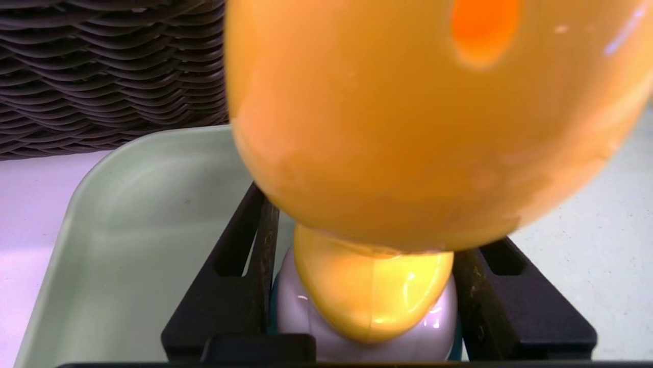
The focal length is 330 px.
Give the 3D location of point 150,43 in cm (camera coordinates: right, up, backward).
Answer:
(-5.5, 4.4, -10.2)

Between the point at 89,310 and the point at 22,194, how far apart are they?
0.232ft

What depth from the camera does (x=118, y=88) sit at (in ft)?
0.391

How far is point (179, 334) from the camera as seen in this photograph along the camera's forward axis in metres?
0.070

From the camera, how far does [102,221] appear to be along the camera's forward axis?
0.437 ft

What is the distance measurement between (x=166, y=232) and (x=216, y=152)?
4.3 cm

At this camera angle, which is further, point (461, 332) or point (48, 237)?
point (48, 237)

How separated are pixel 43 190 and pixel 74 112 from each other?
0.144 feet

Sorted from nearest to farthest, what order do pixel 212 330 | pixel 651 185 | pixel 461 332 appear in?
1. pixel 212 330
2. pixel 461 332
3. pixel 651 185

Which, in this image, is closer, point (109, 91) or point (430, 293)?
point (430, 293)

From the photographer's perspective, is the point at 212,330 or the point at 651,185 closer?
the point at 212,330

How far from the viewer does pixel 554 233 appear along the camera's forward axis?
0.137m

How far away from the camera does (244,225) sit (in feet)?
0.332

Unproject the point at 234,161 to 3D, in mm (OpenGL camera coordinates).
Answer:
(-43, 12, -154)

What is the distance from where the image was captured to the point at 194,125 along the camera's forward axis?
5.99 inches

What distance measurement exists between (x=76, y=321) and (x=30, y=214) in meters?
0.060

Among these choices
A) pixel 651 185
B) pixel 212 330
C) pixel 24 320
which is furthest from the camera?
pixel 651 185

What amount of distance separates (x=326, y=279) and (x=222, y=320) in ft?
0.085

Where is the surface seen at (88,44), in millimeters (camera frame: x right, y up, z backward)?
(-71, 43, -98)

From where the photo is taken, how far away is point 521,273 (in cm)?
8.6

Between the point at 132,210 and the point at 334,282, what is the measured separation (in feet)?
0.334

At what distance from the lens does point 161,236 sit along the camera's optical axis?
0.133 metres

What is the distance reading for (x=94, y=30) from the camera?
93 mm
